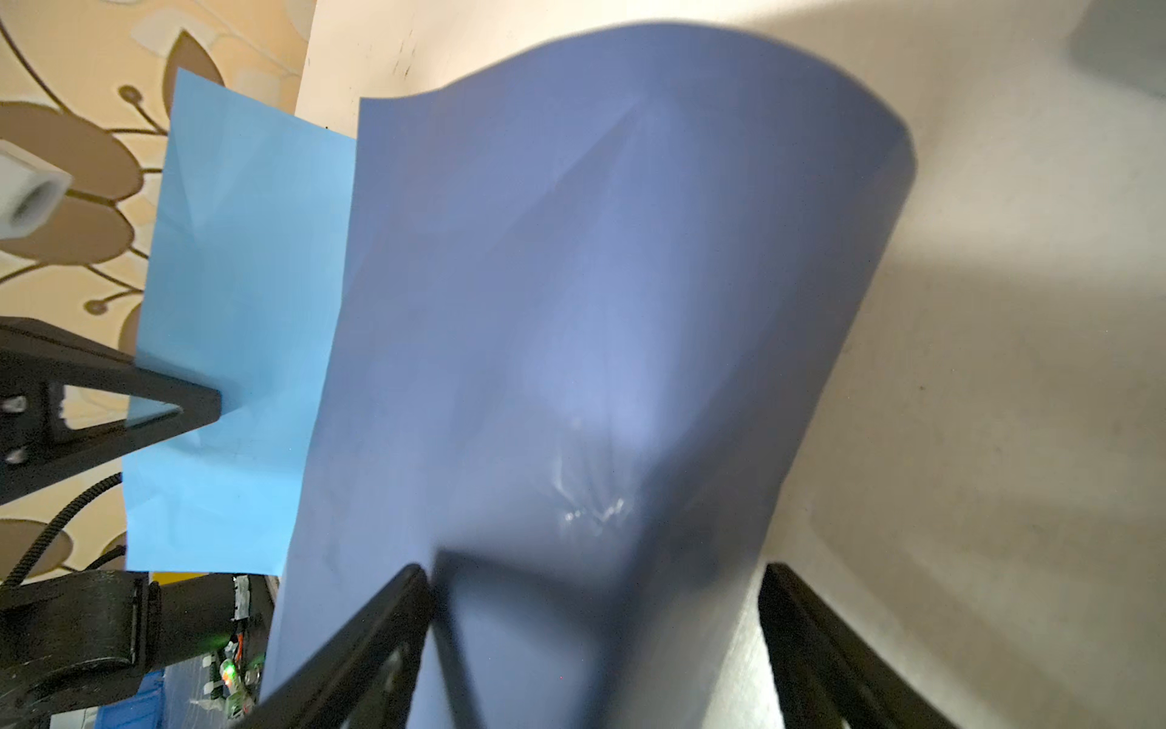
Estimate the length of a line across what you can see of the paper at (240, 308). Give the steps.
Actual size ≈ 23.7 cm
Edges: (200, 571), (271, 108)
Apparent size = √((271 - 200)² + (571 - 108)²) = 468 px
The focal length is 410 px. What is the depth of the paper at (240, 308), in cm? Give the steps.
Distance = focal length · actual size / apparent size = 410 · 23.7 / 468 = 20.8 cm
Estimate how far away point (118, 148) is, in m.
0.469
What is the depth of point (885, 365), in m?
0.106
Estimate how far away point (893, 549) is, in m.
0.102
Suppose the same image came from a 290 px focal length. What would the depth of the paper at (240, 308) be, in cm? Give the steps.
Distance = focal length · actual size / apparent size = 290 · 23.7 / 468 = 14.7 cm
